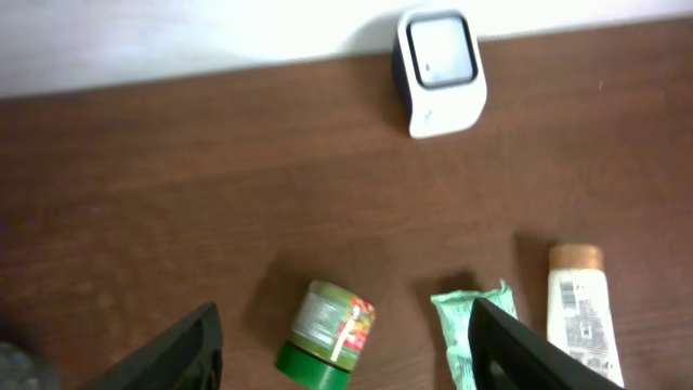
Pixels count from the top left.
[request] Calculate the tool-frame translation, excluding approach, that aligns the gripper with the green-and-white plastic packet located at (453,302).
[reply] 10.2 centimeters right, 17.0 centimeters down
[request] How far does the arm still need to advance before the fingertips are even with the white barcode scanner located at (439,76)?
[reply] 33.7 centimeters
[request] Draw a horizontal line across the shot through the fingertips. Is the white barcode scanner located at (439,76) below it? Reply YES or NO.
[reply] NO
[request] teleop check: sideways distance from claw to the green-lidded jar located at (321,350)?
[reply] 2.1 centimeters left
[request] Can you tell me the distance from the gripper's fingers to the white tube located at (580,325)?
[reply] 33.2 centimeters
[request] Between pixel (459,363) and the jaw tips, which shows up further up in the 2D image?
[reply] the jaw tips
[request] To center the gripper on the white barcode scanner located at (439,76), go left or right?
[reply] right
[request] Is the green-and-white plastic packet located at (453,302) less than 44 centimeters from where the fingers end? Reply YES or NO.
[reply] YES
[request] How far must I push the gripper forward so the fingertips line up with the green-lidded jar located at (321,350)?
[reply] 13.3 centimeters
